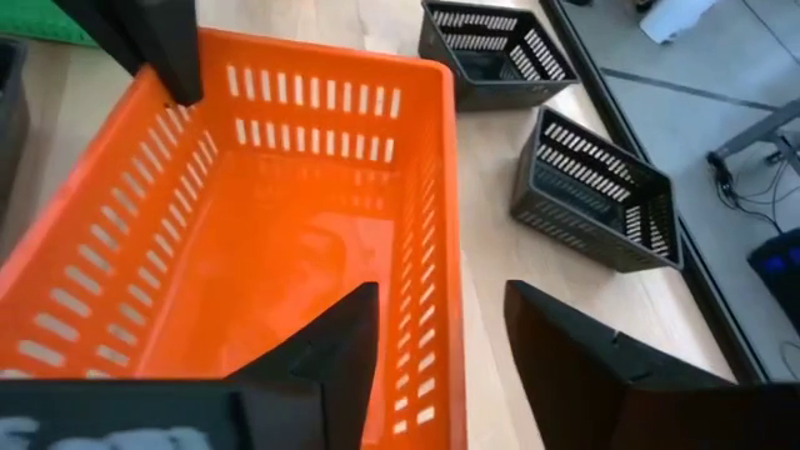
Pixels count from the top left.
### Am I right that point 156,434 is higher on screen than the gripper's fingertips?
no

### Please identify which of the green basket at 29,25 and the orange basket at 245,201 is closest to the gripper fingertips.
orange basket

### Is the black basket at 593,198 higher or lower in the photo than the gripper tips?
higher

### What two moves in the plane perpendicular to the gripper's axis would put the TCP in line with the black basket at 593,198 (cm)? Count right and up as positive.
18.7, -6.2

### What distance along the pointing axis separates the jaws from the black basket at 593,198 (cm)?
30.6

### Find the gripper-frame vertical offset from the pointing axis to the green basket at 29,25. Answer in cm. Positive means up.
8.9

